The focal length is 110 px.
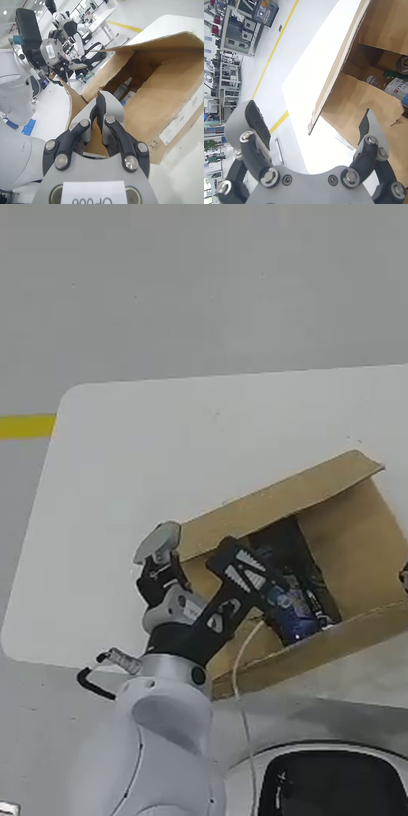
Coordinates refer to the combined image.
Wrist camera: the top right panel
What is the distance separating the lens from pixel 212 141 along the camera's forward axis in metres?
5.379

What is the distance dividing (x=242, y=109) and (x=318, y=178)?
81 mm

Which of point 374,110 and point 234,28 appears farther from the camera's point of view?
point 234,28

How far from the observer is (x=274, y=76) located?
229.9 cm

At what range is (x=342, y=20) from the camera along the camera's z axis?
0.421 metres

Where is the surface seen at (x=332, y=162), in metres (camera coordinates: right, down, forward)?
(0.109, 0.253, 0.434)

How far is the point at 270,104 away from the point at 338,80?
7.656ft

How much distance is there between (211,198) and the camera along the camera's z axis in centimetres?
456.6

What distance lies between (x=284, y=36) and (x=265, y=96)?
53.12 inches

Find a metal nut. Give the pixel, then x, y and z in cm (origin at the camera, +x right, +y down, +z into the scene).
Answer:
[407,63], at (26.6, -10.0, 25.7)

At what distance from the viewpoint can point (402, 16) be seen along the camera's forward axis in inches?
6.74

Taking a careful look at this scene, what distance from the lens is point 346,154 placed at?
0.388 metres

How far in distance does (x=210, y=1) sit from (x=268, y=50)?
1.927m

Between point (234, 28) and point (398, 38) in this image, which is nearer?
point (398, 38)

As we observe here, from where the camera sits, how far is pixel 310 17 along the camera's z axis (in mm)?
1506

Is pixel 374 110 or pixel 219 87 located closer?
pixel 374 110

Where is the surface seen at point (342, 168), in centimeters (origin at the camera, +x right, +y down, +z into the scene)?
(2.2, 4.0, 6.2)

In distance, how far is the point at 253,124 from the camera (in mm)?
99
